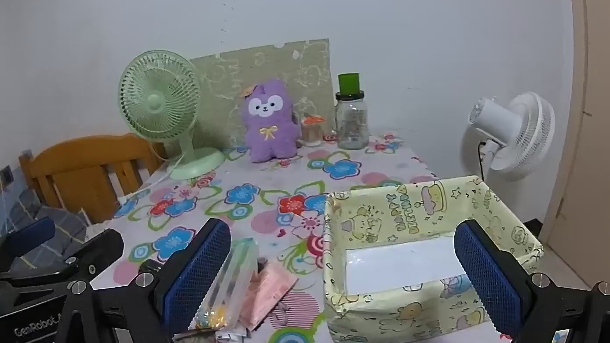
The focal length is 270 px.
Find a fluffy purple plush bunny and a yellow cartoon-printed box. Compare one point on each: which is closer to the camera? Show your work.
Fluffy purple plush bunny: at (267, 110), depth ≈ 65.9 cm
Yellow cartoon-printed box: at (423, 211), depth ≈ 31.9 cm
Compare the depths: 31.9 < 65.9
Closer: yellow cartoon-printed box
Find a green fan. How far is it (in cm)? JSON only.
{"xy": [159, 85], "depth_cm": 47.7}
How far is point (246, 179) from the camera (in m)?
0.58
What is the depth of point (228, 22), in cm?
65.6
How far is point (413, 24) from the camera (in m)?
0.73
